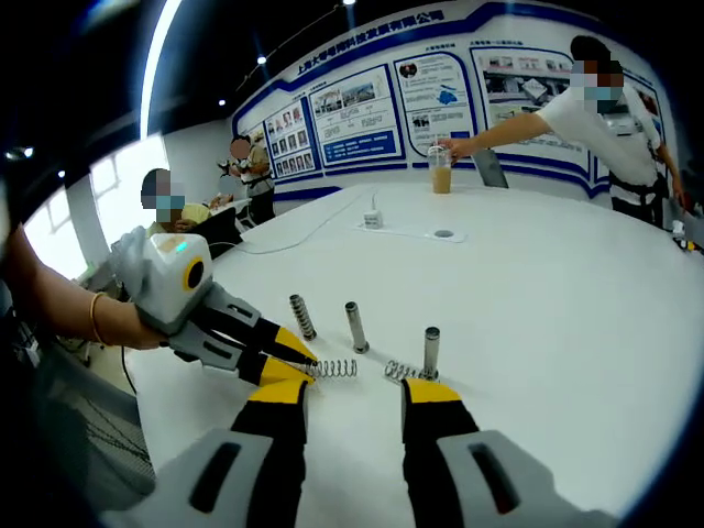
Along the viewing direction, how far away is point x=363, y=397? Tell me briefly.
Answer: 7.2in from the camera.
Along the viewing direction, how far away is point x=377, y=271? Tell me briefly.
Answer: 14.5in from the camera.
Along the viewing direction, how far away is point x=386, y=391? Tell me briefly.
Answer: 7.2in from the camera.
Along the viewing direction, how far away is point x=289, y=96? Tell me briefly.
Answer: 96.9in from the camera.
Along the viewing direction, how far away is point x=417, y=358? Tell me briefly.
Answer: 8.2in from the camera.
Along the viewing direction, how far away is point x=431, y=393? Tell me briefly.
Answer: 3.3in from the camera.
